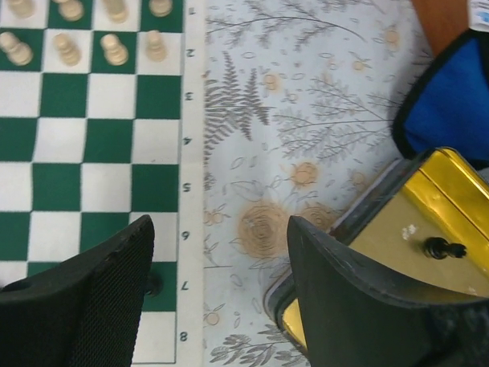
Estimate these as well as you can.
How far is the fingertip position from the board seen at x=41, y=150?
18.6cm

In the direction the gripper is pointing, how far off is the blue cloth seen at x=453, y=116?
11.1cm

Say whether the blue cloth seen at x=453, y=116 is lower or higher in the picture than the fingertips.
Higher

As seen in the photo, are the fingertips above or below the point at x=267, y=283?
Above

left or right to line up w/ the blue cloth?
Right

